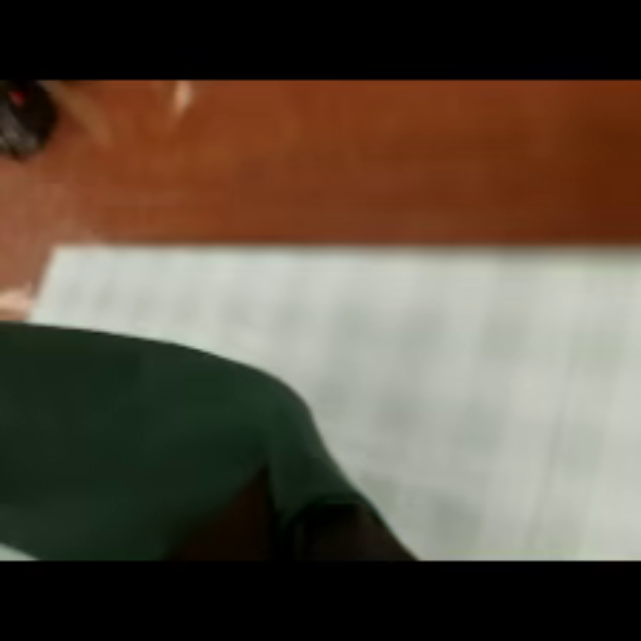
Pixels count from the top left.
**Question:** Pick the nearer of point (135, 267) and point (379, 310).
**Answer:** point (379, 310)

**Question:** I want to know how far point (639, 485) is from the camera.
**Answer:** 49.6 cm

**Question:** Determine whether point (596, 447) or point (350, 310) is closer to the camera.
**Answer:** point (596, 447)

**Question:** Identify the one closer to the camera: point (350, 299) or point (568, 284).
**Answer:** point (568, 284)

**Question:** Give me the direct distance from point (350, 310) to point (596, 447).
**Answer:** 26.6 cm

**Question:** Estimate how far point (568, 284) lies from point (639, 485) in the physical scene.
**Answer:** 17.4 cm

